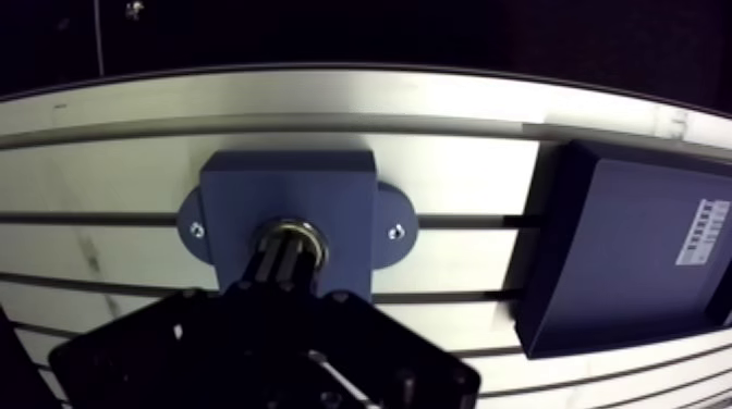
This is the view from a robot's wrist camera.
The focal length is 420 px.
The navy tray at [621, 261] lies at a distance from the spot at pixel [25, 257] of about 385 millimetres.
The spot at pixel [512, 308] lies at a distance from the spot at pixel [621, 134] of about 122 millimetres.
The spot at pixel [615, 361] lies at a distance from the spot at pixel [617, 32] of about 252 millimetres.
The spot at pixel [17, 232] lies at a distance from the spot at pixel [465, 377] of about 273 millimetres.
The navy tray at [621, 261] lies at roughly 220 millimetres from the camera.
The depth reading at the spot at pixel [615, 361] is 278 millimetres.
